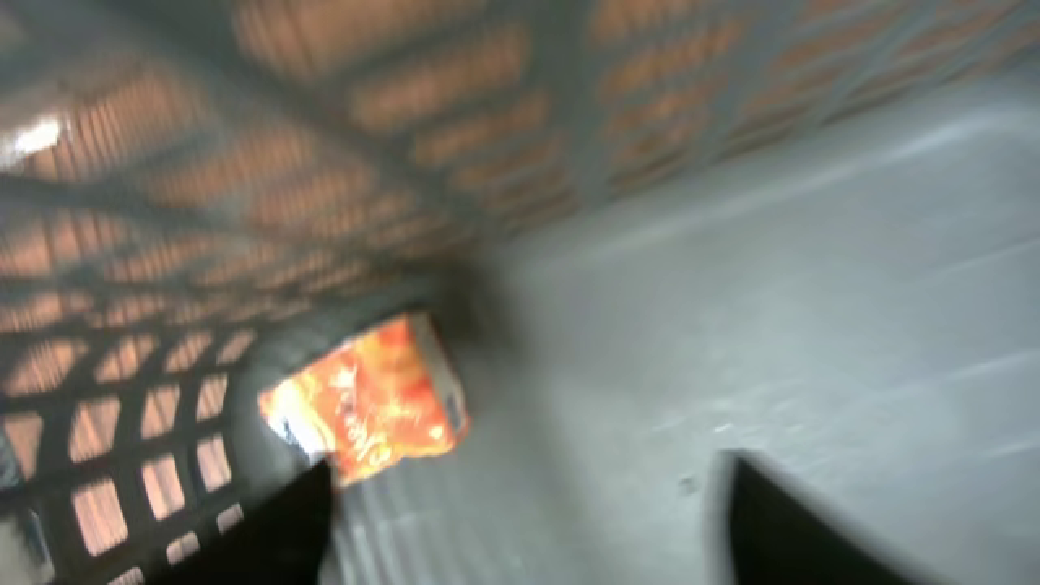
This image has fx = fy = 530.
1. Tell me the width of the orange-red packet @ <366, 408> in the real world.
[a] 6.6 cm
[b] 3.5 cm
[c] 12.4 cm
[a]
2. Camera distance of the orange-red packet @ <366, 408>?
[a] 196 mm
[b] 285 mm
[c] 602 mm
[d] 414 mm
[a]
